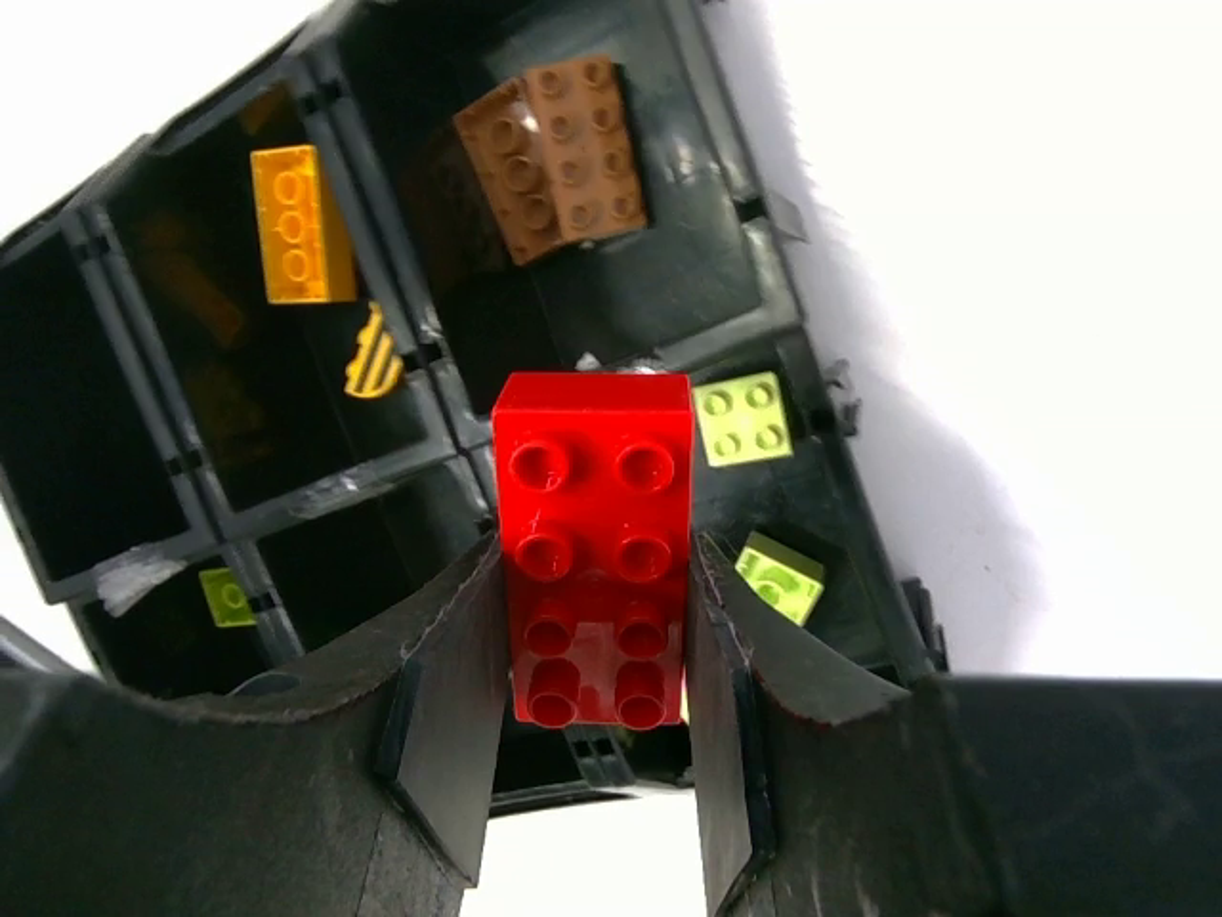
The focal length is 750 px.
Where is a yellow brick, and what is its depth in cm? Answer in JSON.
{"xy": [302, 224], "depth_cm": 31.6}
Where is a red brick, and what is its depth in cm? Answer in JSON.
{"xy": [592, 545], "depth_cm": 13.2}
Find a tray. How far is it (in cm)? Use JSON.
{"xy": [115, 497], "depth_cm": 37.2}
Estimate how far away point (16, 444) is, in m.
0.340
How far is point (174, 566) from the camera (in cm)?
31.0
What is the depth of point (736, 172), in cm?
20.0
